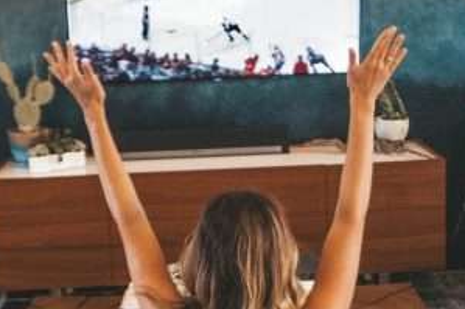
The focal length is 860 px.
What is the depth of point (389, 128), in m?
4.102
